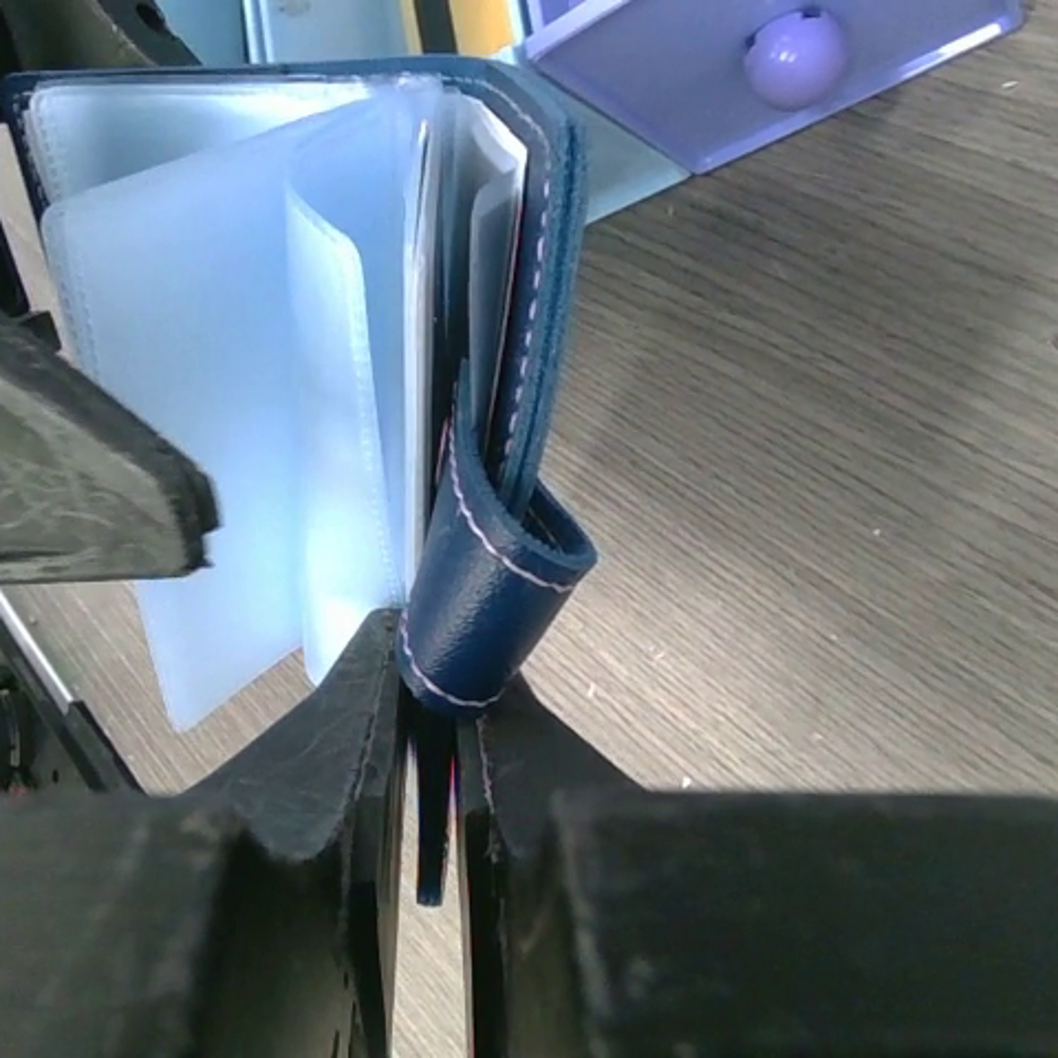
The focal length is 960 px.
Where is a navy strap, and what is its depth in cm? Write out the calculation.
Position in the image: (494, 578)
Opposite edges: (424, 557), (567, 594)
Apparent span = √((567 − 424)² + (594 − 557)²) = 148 px
Real span ≈ 1.5 cm
Distance from the camera = focal length × real span / apparent span = 960 × 1.5 / 148 = 9.7 cm
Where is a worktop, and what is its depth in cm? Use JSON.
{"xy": [946, 441], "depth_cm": 20.4}
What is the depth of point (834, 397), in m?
0.22
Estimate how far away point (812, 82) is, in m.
0.19
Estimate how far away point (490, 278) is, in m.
0.10
